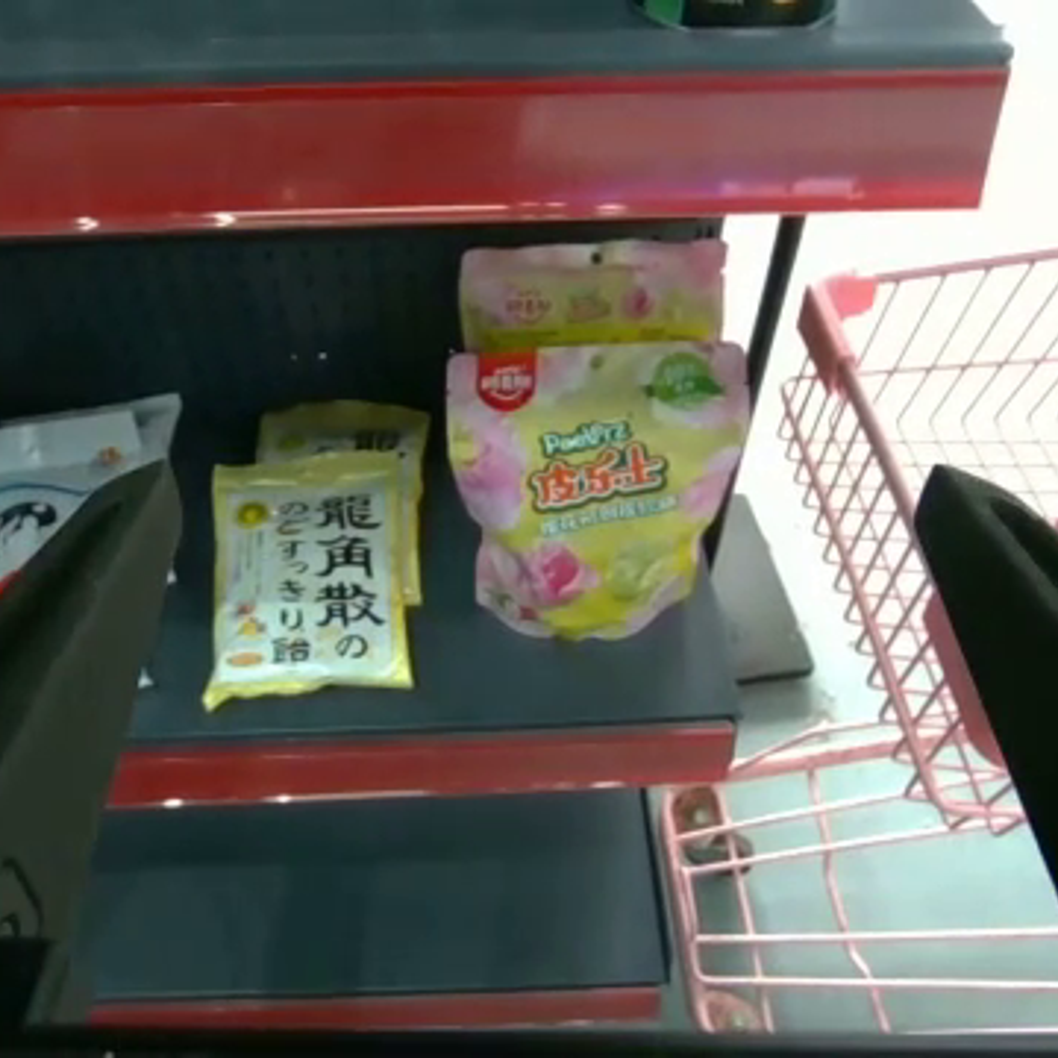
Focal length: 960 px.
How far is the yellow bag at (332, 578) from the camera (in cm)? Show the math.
True size ≈ 12.1 cm
Opposite edges: (216, 584), (398, 576)
Apparent size = √((398 − 216)² + (584 − 576)²) = 182 px
Distance = focal length × true size ÷ apparent size = 960 × 12.1 ÷ 182 = 63.8 cm
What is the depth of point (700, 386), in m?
0.538
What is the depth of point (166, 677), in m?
0.616
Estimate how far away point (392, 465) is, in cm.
68.8
